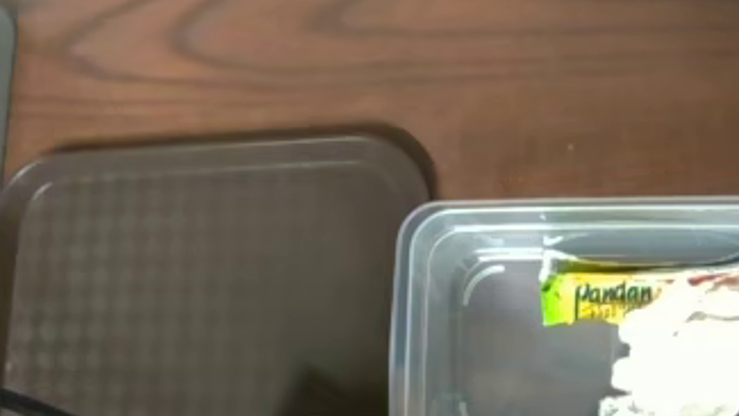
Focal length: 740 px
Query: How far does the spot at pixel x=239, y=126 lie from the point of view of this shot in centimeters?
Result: About 49.0 centimeters.
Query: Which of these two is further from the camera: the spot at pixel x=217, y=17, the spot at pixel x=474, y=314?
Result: The spot at pixel x=217, y=17.
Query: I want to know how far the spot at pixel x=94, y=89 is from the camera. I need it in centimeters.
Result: About 52.6 centimeters.
